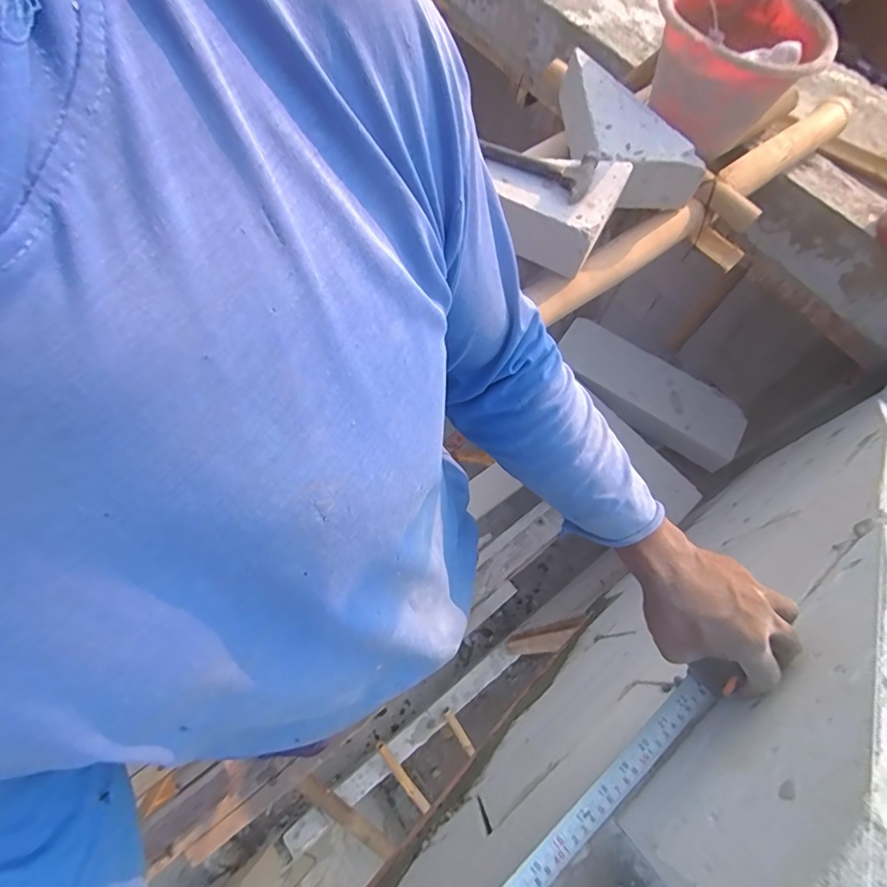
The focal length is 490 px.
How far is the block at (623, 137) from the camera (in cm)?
89.4
